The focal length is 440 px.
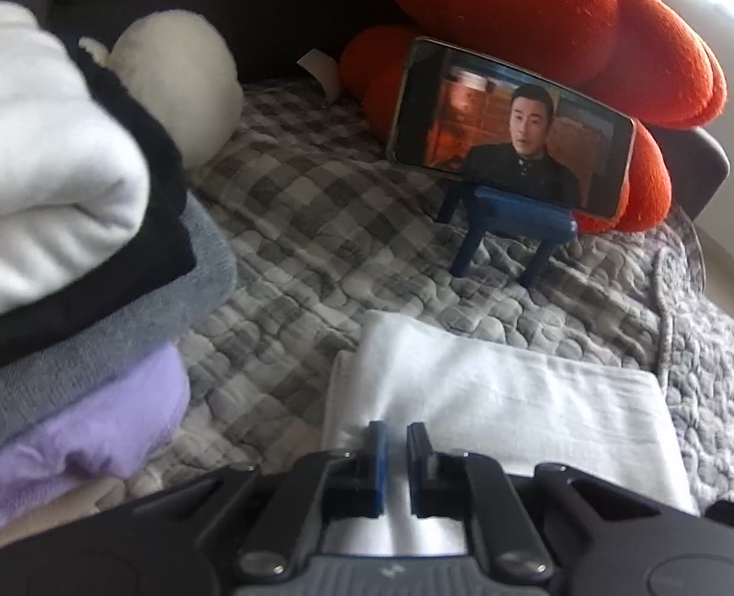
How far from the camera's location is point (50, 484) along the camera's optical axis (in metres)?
0.106

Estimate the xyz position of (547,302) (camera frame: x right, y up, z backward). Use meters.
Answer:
(0.120, -0.002, -0.280)

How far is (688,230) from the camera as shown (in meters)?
0.503

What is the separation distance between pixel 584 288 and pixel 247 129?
0.890 ft

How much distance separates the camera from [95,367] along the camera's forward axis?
0.366ft

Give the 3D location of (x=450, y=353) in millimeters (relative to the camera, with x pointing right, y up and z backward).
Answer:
(36, -24, -191)

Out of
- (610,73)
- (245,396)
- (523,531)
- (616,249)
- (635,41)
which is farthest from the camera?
(616,249)

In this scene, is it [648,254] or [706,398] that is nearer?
[706,398]

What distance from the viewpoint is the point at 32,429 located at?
0.101 m

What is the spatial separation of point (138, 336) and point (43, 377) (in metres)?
0.033

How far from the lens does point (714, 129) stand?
1.414 meters

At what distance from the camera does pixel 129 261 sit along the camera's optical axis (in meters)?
0.104

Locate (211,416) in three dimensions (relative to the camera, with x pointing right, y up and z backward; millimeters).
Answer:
(-65, -48, -172)

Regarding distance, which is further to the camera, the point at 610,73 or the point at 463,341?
the point at 610,73

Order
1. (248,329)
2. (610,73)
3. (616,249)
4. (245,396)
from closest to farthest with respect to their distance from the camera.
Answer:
(245,396), (248,329), (610,73), (616,249)

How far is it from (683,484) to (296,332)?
0.653ft

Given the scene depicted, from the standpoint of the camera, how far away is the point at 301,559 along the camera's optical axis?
0.196 feet

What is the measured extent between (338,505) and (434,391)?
9.1cm

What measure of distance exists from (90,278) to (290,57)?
0.405 m

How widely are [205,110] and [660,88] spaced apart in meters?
0.330

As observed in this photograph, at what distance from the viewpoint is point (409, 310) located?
0.783ft

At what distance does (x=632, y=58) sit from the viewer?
0.258 m
